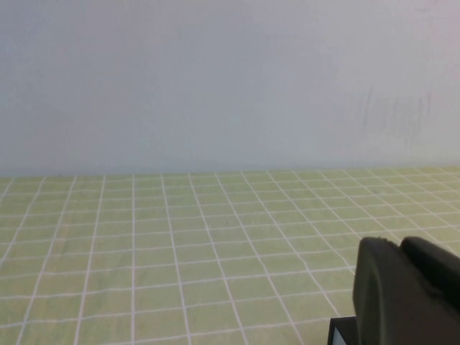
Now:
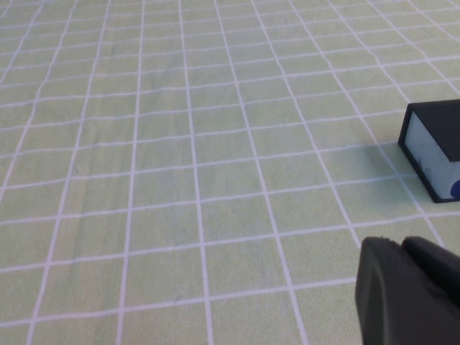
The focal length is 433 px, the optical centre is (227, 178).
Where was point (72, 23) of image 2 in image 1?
[30, 218]
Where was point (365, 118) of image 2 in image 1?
[296, 326]
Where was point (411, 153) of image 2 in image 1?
out of view
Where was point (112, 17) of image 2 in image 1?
[69, 213]
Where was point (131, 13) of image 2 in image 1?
[88, 210]
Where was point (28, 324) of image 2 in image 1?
out of view
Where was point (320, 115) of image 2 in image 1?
[256, 321]
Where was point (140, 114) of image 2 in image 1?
[83, 317]
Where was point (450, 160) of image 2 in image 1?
out of view
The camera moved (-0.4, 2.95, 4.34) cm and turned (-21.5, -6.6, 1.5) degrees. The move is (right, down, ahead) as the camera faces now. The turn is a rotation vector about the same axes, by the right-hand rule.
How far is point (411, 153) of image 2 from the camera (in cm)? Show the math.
In image 1: out of view, so can't triangulate
Depth by eye ≈ 32.1 cm
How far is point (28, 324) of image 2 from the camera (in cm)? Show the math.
In image 1: out of view, so can't triangulate
Depth by eye ≈ 24.4 cm
